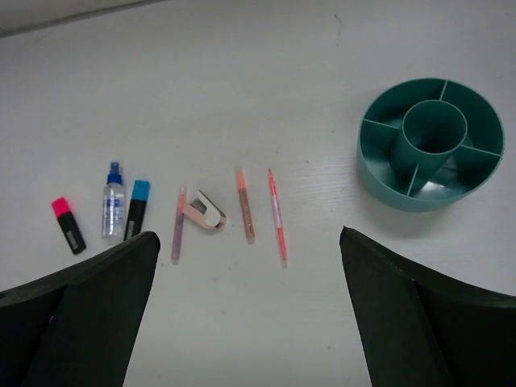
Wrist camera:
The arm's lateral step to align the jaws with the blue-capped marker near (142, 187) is 183 millimeters left.
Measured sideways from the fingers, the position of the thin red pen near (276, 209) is 32 millimeters right.
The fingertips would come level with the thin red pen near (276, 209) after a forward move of 203 millimeters.
